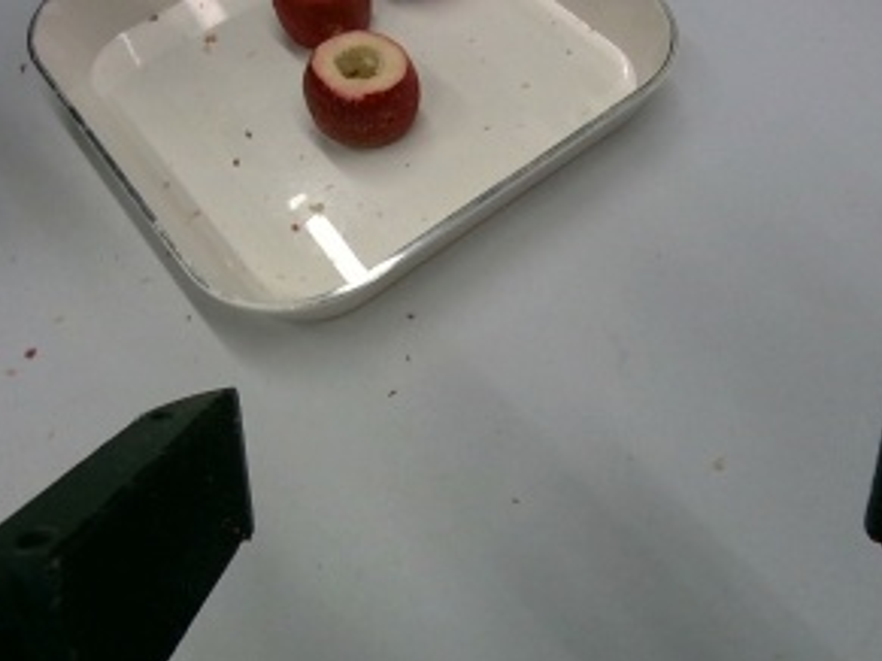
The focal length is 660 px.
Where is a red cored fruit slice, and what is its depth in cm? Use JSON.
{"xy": [362, 74], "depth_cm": 18.3}
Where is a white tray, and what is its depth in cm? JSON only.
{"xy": [298, 219], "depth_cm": 17.8}
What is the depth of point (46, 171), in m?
0.192
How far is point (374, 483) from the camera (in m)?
0.149
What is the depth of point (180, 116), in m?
0.196
